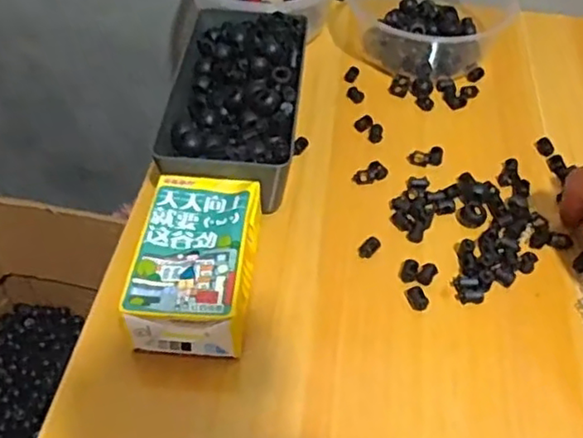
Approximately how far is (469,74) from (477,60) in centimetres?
2.0

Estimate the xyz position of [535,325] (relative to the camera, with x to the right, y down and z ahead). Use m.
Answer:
(0.150, 0.066, 0.386)

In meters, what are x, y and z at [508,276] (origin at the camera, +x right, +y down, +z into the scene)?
(0.138, 0.037, 0.400)

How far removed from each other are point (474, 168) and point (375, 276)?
0.131 m

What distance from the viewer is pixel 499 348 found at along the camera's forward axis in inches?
14.69

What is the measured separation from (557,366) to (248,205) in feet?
0.676

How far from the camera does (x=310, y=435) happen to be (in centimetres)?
33.6

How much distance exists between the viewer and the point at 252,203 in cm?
40.4

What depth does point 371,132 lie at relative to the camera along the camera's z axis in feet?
1.642

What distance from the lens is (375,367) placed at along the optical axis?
1.187ft

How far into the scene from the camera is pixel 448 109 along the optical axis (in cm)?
52.3

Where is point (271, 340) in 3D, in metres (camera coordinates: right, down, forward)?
(-0.012, 0.071, 0.372)

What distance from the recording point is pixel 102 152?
2.883ft

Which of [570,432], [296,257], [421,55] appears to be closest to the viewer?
[570,432]

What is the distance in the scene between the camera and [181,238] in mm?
374

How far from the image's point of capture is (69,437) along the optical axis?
32.2 centimetres

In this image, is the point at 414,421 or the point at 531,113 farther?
the point at 531,113

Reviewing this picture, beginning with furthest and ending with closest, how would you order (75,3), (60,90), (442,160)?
(60,90) → (75,3) → (442,160)

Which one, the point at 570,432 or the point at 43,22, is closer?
the point at 570,432

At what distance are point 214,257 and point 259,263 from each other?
5.5cm

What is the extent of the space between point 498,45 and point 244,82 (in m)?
0.258

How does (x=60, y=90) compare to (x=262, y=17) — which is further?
(x=60, y=90)

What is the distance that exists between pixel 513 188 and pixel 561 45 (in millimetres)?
217
